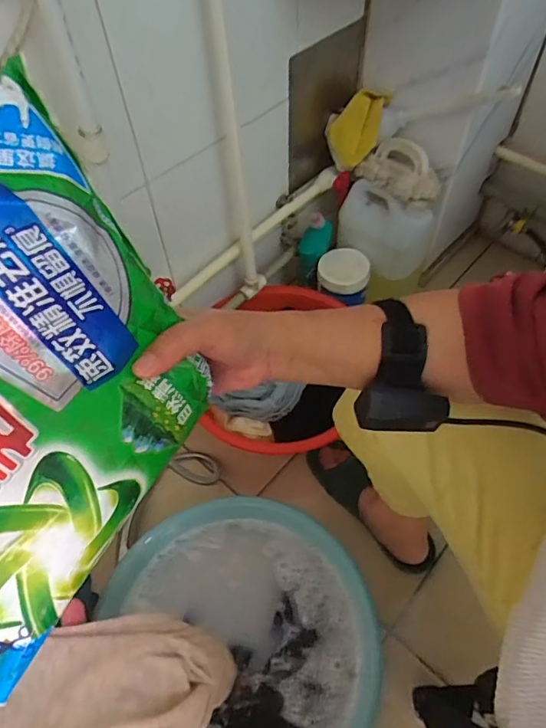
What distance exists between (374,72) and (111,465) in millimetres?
948

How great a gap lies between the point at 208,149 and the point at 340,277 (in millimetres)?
365

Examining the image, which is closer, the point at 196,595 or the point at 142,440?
the point at 142,440

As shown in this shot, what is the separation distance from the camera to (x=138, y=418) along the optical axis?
12.18 inches

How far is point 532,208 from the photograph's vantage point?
1.042 m

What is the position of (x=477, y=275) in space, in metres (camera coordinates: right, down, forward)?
(0.495, -0.214, 1.184)

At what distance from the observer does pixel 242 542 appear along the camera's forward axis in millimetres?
749

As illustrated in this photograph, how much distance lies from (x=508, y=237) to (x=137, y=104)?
2.685 feet

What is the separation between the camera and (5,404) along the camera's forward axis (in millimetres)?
269

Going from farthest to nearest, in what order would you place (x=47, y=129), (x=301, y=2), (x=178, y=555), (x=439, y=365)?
(x=178, y=555)
(x=301, y=2)
(x=439, y=365)
(x=47, y=129)

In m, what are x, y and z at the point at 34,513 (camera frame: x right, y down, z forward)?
(-0.130, 0.081, 0.266)

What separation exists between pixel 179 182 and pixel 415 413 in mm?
542

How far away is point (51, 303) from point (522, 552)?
45.8 cm

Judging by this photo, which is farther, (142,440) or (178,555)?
(178,555)

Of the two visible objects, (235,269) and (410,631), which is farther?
(235,269)

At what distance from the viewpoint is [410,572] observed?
0.809 meters

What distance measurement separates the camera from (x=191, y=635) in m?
0.379

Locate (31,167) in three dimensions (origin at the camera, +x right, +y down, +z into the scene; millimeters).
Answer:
(-132, -107, 266)

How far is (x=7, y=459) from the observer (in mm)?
264

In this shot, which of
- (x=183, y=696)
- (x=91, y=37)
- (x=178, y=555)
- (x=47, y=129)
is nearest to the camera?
(x=47, y=129)

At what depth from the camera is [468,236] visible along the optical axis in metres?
1.192

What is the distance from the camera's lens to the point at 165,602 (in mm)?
699

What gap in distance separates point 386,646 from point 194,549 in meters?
0.335
